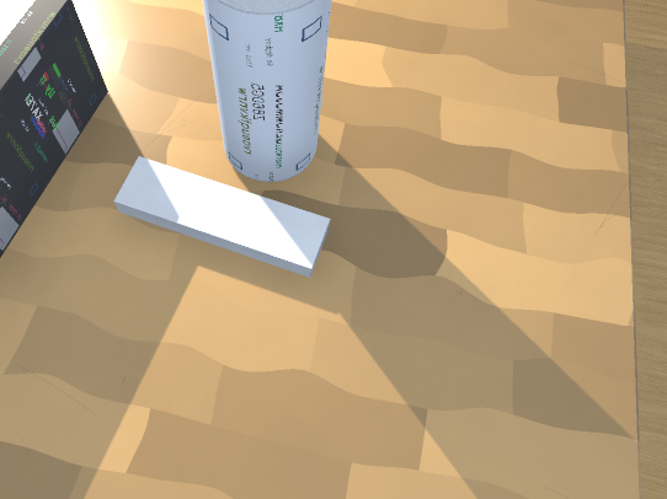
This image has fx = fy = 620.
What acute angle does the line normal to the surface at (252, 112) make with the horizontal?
0 degrees

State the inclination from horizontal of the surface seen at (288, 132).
90 degrees

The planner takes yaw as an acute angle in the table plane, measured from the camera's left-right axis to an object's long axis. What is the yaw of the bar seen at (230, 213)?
18 degrees

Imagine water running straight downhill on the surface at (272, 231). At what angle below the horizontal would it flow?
0 degrees

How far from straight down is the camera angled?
24 degrees

